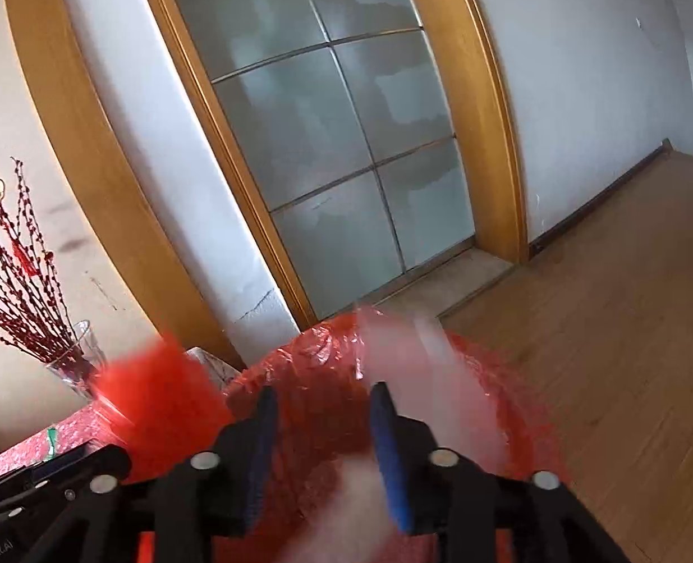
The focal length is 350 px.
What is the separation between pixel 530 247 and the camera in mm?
1412

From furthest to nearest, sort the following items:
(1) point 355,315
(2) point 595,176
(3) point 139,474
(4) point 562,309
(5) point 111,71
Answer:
(2) point 595,176, (4) point 562,309, (5) point 111,71, (1) point 355,315, (3) point 139,474

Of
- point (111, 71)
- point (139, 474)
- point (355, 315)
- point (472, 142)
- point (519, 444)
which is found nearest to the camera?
point (139, 474)

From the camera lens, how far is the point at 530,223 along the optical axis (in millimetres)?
1362

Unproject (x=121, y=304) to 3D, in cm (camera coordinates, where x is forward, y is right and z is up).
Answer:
(78.4, -59.9, -5.2)

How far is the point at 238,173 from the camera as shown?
2.620ft

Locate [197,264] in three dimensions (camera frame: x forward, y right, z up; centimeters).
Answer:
(85.0, -39.0, 4.9)

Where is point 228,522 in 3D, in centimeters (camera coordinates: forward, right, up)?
(5.7, -2.5, -5.1)

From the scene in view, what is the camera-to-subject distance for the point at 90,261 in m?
0.709

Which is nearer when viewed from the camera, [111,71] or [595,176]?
[111,71]

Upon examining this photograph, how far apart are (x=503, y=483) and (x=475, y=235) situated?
1.674 meters

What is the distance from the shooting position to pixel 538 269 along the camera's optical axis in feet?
4.491

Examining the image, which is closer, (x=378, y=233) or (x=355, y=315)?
(x=355, y=315)

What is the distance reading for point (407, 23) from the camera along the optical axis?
43.68 inches

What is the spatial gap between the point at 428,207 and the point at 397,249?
23.7 centimetres

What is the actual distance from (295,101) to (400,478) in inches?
48.44

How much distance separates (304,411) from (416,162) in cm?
126.1

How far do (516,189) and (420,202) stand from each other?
418mm

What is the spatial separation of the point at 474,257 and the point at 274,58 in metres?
1.218

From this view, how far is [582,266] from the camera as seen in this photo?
128.3 centimetres

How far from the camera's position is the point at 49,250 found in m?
0.642

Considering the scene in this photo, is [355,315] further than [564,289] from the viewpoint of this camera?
No

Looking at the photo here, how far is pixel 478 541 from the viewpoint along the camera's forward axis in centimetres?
4.6
